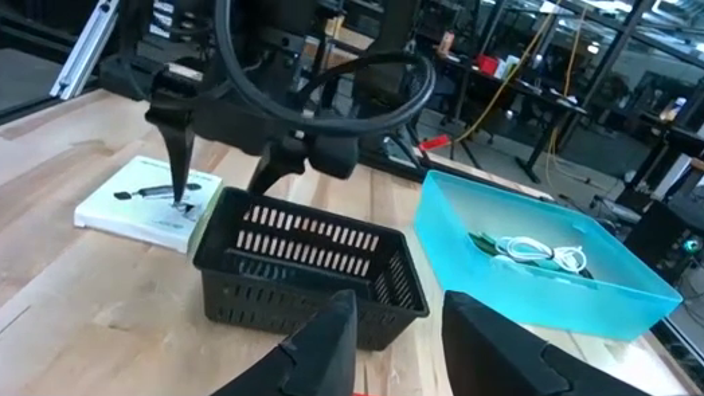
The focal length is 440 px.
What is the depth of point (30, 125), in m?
0.427
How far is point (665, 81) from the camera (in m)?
4.056
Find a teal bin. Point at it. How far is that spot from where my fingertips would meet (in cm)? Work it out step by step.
Where the fingertips would meet: at (408, 313), depth ≈ 10.9 cm
Teal bin: at (611, 306), depth ≈ 43.3 cm
Forward = object depth - fingertip depth = 43.3 - 10.9 = 32.4 cm
Right of the fingertips ≈ 23.5 cm
Down from the fingertips ≈ 4.9 cm
Distance = √(forward² + right² + down²) = √(32.4² + 23.5² + 4.9²) = 40.3 cm
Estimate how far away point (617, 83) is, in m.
4.296
